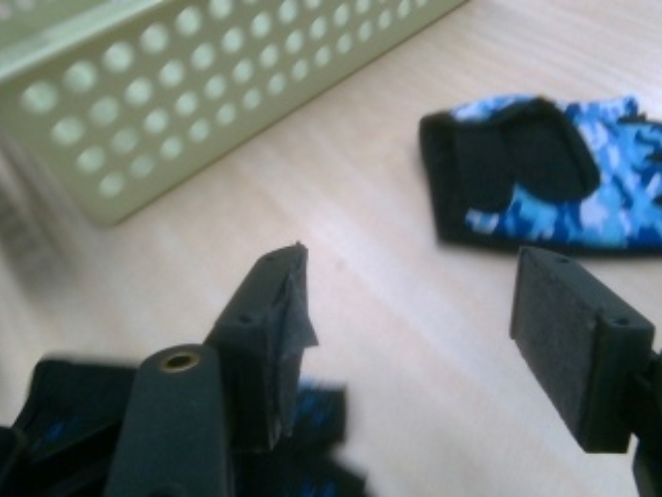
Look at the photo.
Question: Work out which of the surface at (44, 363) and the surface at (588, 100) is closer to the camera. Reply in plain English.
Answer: Of the surface at (44, 363) and the surface at (588, 100), the one in front from the camera's view is the surface at (44, 363).

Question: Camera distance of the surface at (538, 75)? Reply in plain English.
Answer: The surface at (538, 75) is at a depth of 24.0 cm.

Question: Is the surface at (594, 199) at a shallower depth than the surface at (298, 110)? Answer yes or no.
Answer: yes

